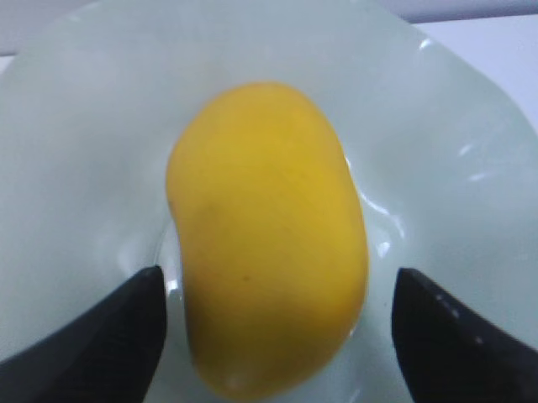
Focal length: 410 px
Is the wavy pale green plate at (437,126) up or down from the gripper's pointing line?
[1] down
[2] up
[2] up
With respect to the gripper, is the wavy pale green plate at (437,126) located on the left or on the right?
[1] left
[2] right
[2] right
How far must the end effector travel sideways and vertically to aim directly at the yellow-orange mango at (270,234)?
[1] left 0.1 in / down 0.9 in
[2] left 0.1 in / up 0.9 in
[2] left 0.1 in / up 0.9 in
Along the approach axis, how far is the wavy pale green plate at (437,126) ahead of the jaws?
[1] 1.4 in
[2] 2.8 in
[2] 2.8 in
